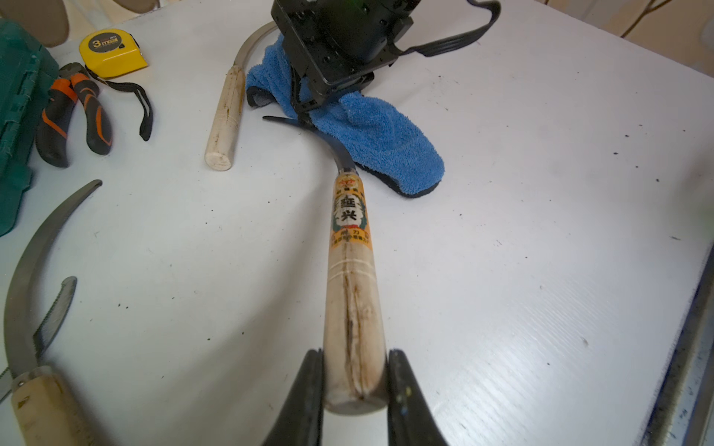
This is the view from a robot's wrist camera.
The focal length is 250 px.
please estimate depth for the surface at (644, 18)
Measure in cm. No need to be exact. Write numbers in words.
thirty-nine centimetres

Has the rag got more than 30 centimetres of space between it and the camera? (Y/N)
N

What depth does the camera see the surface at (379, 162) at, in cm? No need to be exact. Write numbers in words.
twenty-three centimetres

